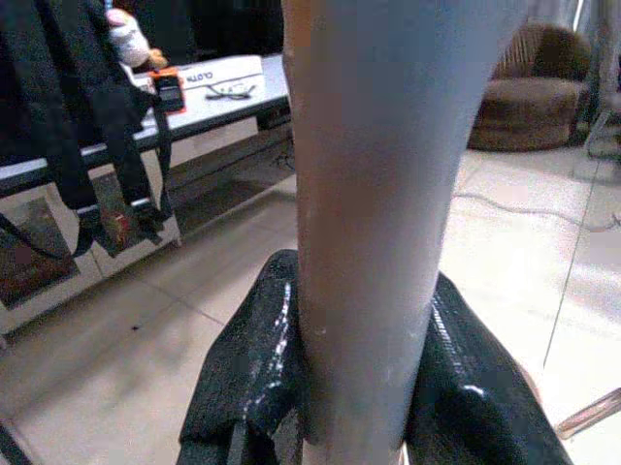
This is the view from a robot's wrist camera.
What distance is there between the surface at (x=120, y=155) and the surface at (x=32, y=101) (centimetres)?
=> 11.9 centimetres
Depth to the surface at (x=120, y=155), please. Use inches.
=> 22.3 inches
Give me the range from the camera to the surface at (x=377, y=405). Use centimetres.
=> 6.3 centimetres
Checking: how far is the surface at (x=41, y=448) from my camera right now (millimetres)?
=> 857 millimetres
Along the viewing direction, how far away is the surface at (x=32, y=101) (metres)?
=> 0.483 metres
